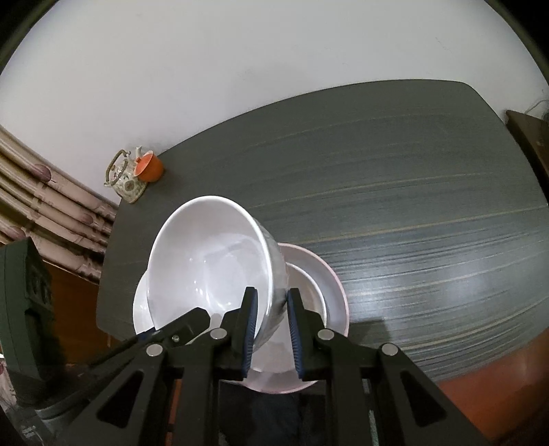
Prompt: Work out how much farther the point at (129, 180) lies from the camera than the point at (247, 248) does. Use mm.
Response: 340 millimeters.

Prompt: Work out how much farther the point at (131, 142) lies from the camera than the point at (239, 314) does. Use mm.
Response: 439 millimeters.

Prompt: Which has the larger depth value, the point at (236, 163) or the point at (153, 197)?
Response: The point at (153, 197).

